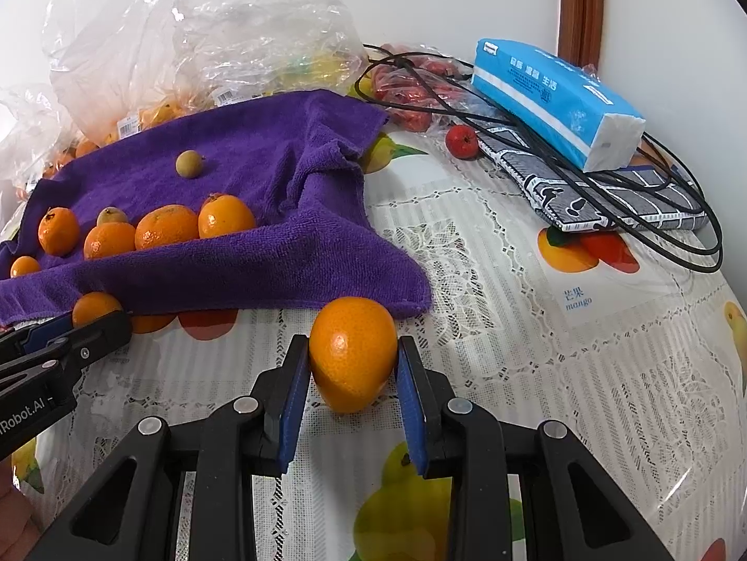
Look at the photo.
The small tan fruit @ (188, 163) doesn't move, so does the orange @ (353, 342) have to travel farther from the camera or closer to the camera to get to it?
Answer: farther
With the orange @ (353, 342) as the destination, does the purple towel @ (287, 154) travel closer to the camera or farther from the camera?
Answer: closer
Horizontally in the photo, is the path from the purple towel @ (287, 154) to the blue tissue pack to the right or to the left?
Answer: right
